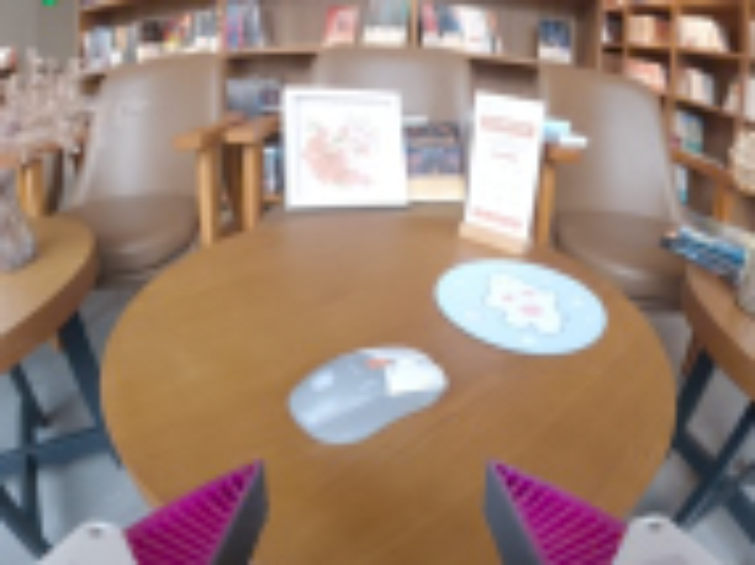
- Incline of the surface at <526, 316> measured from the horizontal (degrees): 1
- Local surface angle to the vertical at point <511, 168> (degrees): 1
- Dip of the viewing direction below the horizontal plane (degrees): 28
